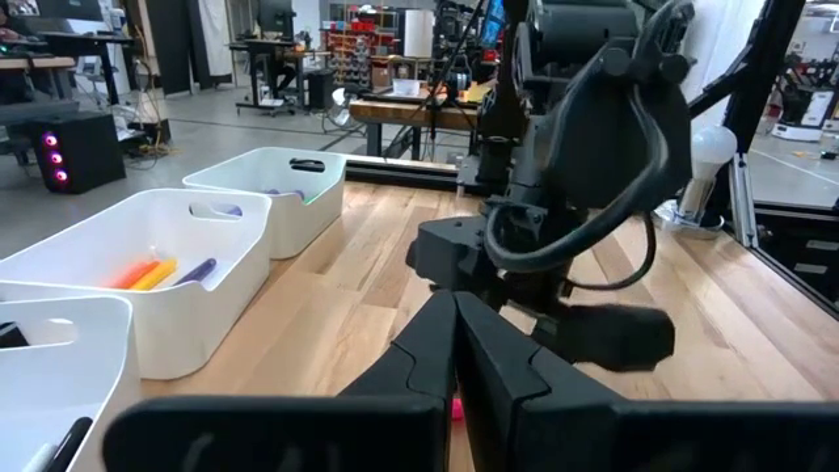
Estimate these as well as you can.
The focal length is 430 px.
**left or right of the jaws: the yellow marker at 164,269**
Left for the yellow marker at 164,269.

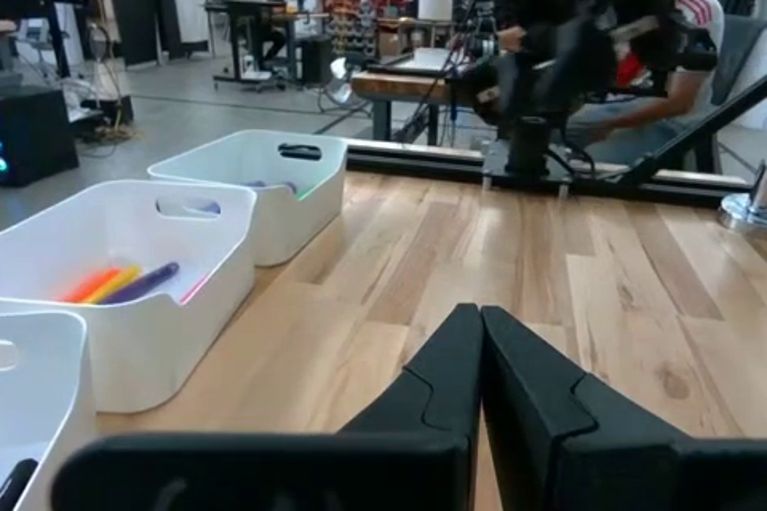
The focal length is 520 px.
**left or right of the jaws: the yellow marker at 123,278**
Left for the yellow marker at 123,278.

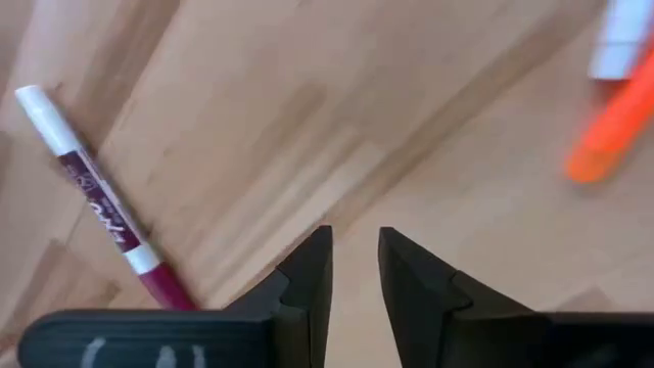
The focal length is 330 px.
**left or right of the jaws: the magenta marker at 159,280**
Left for the magenta marker at 159,280.

